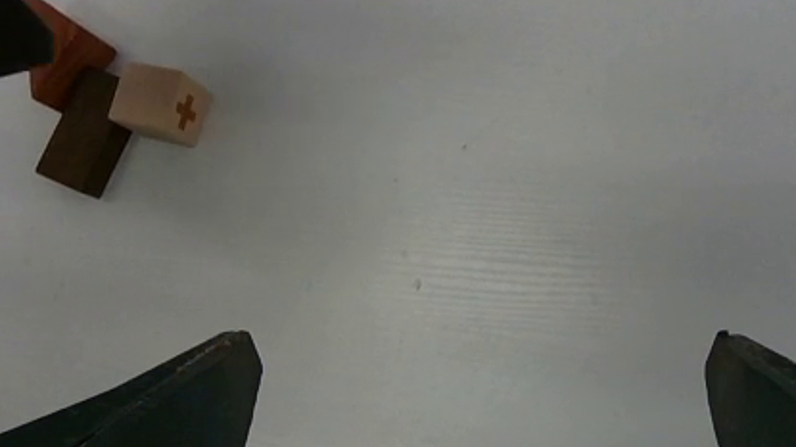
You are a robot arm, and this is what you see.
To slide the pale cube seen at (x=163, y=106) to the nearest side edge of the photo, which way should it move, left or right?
left
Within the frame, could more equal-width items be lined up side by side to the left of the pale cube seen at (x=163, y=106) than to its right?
no
